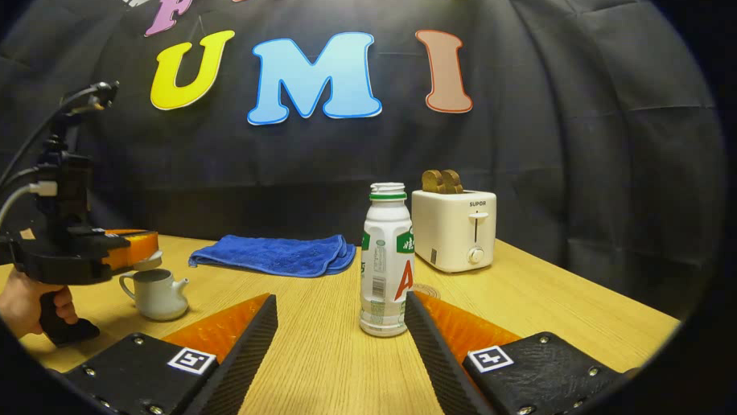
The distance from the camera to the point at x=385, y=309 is 10.3 inches.
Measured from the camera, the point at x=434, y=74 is 23.9 inches away.
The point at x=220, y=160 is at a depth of 23.6 inches.
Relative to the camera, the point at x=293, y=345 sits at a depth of 9.8 inches.
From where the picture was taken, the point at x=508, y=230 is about 26.7 inches away.
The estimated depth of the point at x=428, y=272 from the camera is 19.0 inches.
